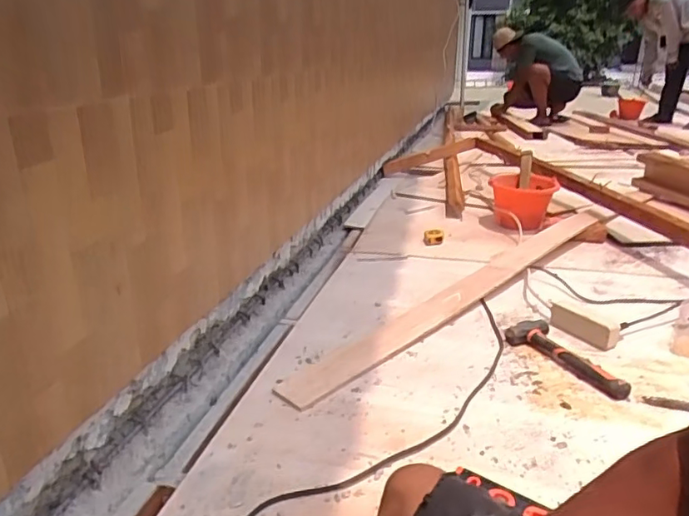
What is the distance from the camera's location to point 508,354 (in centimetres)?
118.3

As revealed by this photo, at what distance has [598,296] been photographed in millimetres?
1439

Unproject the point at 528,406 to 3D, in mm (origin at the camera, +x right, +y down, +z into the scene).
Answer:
(340, 274, 1021)

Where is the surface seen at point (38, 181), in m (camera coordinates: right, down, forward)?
(-0.330, -0.082, 0.597)

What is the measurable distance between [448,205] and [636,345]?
920 millimetres

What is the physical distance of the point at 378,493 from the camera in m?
0.83

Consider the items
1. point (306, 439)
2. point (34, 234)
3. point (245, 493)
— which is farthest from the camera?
point (306, 439)

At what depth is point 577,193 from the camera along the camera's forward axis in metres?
2.04

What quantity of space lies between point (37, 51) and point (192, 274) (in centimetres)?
44.6

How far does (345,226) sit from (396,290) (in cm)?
50.4

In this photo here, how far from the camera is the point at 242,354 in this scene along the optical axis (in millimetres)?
1202

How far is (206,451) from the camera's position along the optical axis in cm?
89.7

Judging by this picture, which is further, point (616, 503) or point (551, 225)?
point (551, 225)

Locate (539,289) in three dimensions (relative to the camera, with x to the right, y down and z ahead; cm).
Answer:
(51.6, 8.2, 146.4)

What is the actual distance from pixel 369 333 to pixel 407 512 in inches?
24.20

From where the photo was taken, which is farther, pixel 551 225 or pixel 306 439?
pixel 551 225

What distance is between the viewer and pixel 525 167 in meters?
1.96

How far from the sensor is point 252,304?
4.402 feet

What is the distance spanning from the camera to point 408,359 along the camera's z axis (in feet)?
3.84

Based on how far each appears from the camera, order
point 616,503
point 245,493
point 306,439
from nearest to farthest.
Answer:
point 616,503, point 245,493, point 306,439

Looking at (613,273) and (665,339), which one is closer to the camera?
(665,339)

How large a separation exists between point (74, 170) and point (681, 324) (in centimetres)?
124.2

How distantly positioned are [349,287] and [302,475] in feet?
2.19
